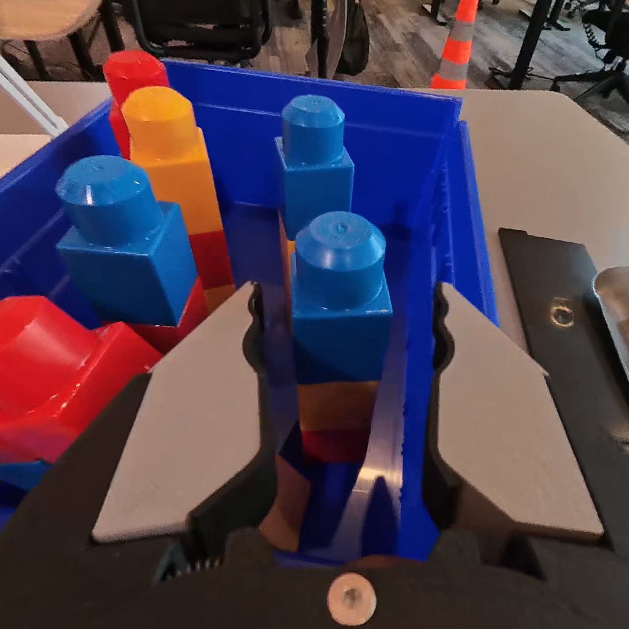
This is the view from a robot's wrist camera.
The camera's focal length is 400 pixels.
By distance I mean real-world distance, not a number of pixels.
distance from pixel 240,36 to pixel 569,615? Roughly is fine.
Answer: 80 inches
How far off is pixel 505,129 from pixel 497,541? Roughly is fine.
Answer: 21 inches
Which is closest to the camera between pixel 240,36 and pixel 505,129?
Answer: pixel 505,129
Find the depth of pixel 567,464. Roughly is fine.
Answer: 3 inches
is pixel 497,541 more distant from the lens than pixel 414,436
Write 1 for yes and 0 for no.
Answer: 0
